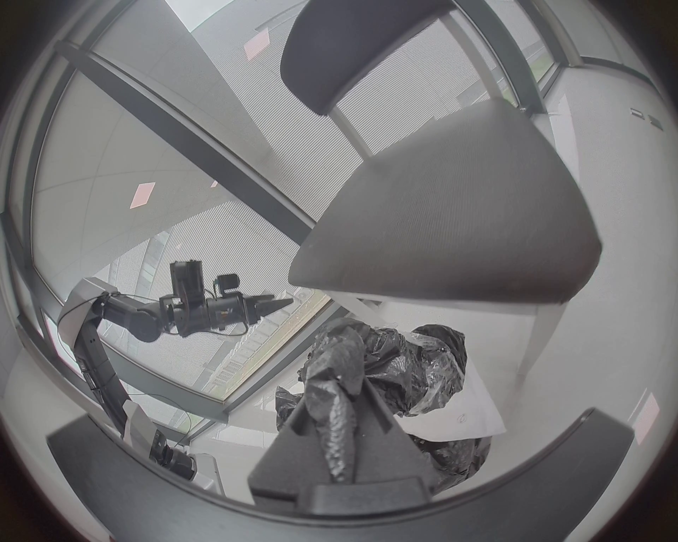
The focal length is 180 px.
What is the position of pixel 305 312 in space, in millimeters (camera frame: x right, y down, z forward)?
(-152, 197, 857)

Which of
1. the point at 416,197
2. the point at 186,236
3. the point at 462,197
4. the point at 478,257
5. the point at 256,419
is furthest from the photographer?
the point at 256,419

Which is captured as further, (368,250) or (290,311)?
(290,311)

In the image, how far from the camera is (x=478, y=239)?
9.3 centimetres

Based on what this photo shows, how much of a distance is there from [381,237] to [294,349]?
0.83 meters

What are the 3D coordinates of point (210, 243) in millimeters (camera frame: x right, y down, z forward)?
(-513, -114, 636)

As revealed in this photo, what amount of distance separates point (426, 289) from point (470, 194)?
0.08 metres

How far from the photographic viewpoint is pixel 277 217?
1.660 ft

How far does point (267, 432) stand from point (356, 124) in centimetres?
141.1

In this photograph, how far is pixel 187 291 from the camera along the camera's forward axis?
0.801 feet

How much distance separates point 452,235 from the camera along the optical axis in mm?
110

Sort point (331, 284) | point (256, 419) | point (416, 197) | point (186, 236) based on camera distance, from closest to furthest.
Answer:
point (416, 197)
point (331, 284)
point (186, 236)
point (256, 419)

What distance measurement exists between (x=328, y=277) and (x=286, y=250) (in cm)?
52.1

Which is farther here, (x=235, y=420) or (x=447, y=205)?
(x=235, y=420)

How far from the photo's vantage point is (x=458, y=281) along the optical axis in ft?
0.32

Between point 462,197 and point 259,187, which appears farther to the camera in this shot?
point 259,187

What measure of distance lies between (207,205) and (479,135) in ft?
2.77

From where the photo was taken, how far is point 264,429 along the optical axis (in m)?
0.71

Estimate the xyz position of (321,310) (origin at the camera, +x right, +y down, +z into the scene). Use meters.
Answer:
(-0.076, 0.185, 0.854)

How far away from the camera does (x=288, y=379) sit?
81.7 cm

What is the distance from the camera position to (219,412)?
963 mm

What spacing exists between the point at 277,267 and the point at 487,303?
0.72m

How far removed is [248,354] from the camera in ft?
3.02
